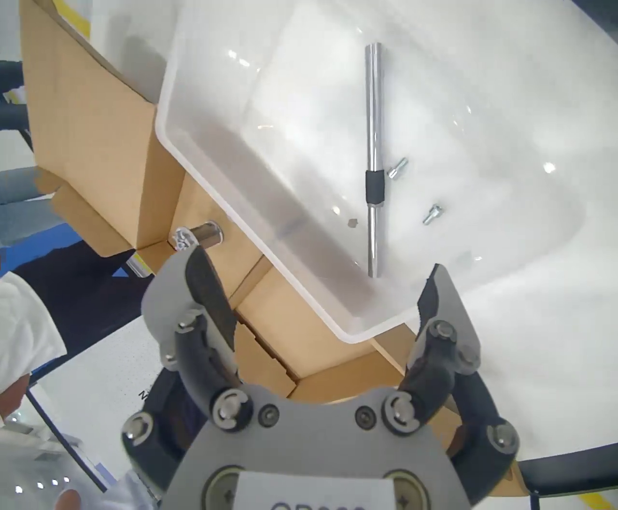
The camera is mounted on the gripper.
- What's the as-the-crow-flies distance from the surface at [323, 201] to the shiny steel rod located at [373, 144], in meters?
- About 0.083 m apart.
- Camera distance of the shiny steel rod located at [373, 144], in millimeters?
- The shiny steel rod located at [373, 144] sits about 218 mm away.
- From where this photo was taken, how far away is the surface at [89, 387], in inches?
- Looks like 53.8 in.
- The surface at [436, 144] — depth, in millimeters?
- Depth: 198 mm.
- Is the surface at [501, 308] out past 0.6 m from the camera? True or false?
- False
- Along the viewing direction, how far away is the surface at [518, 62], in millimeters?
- Maybe 147 mm.
